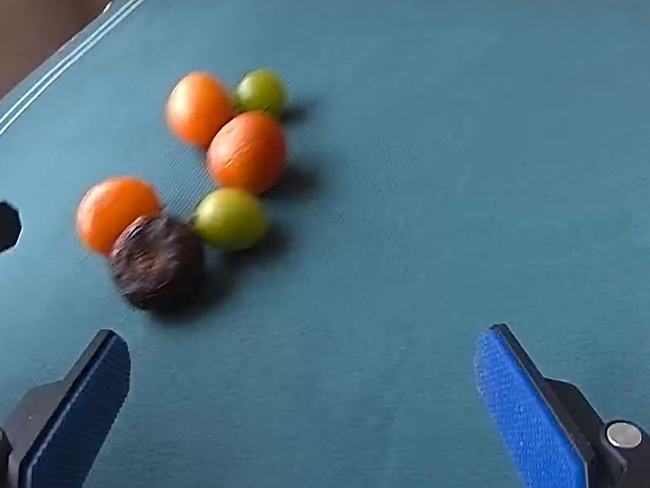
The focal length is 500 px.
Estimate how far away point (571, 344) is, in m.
0.153
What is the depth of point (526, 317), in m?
0.166
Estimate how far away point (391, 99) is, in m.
0.278
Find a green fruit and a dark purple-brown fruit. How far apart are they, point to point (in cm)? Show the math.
Green fruit: pixel (227, 220), depth ~ 20.9 cm
Dark purple-brown fruit: pixel (154, 261), depth ~ 19.9 cm
Difference across the image ~ 3.4 cm
Depth difference = 20.9 - 19.9 = 1.0 cm
Straight-line distance = sqrt(difference across the image**2 + depth difference**2) = sqrt(3.4**2 + 1.0**2) = 3.5 cm
